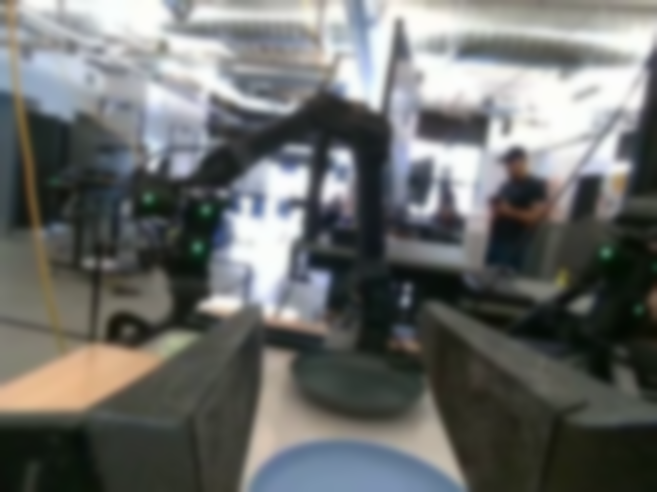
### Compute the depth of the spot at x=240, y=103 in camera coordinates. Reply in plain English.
About 4.98 meters.

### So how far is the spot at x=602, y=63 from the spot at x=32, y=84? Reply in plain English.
Straight line: 5.63 meters.

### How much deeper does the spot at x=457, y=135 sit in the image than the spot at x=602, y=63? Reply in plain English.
Just about 1.55 meters.

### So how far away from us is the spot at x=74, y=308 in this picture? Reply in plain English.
3.13 meters or so.

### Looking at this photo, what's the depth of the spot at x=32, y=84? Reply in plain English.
Looks like 4.77 meters.

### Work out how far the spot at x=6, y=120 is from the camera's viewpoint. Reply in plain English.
Around 5.06 meters.

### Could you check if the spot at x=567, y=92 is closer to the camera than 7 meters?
Yes.

